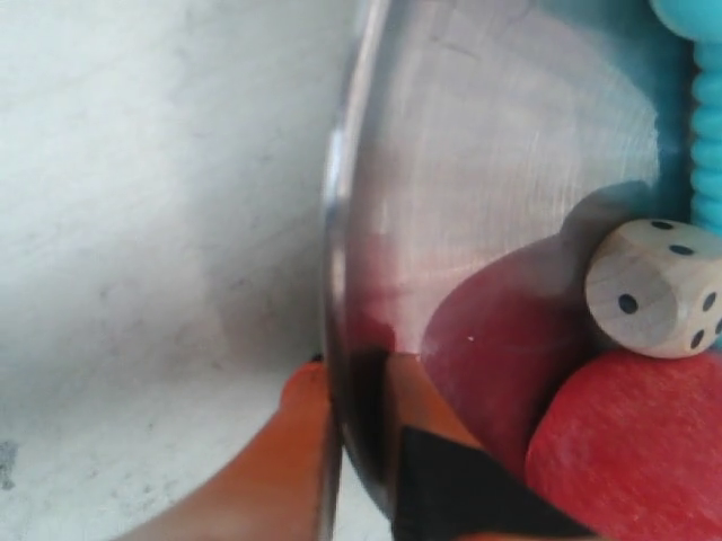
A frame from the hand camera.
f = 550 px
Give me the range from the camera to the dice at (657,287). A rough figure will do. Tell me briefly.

Roughly 6in from the viewpoint.

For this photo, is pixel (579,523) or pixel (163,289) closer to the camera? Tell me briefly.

Pixel (579,523) is in front.

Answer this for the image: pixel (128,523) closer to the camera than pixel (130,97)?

no

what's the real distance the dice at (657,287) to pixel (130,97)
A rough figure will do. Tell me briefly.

Looks like 5in.

